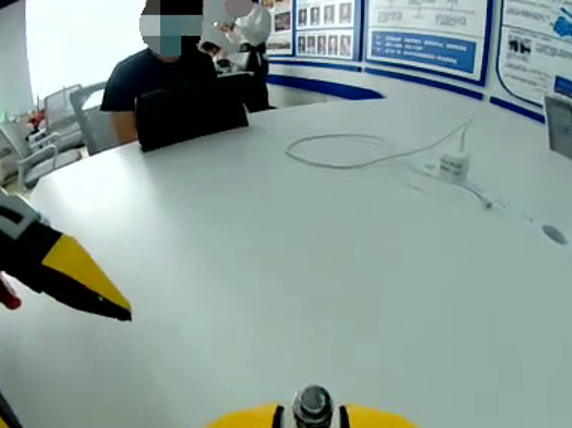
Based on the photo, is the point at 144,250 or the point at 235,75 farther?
the point at 235,75

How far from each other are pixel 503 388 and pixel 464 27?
2.381m

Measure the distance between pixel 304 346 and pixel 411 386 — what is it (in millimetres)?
71

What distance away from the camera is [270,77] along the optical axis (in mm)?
4152

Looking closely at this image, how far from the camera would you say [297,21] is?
3250 millimetres

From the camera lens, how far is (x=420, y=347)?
0.575 ft

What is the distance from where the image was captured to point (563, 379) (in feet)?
0.427

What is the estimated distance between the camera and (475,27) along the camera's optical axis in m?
1.607

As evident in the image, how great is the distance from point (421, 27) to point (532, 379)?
258.1cm

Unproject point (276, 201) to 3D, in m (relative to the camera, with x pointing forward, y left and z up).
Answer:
(0.351, 0.011, 0.014)

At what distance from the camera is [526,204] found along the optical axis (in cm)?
35.1

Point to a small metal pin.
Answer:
(310,418)

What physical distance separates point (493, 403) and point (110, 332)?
0.263 m

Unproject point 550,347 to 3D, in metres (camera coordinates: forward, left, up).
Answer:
(0.156, -0.195, -0.092)

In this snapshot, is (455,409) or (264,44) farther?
(264,44)

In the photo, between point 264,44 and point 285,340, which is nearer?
point 285,340

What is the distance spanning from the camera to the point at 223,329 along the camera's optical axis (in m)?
0.198

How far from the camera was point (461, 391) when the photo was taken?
0.143m
